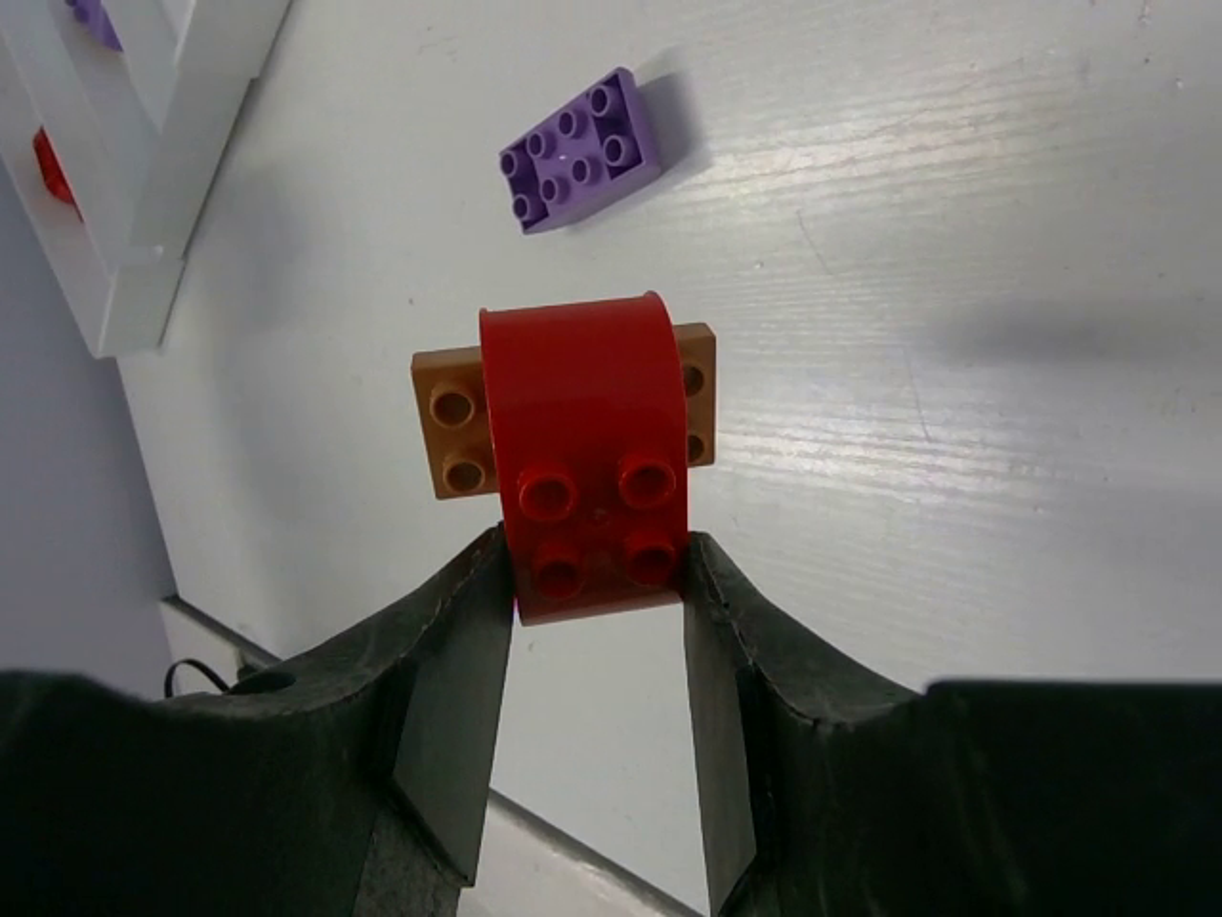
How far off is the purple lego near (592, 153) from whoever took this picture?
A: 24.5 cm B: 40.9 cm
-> A
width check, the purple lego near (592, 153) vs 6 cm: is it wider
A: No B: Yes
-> A
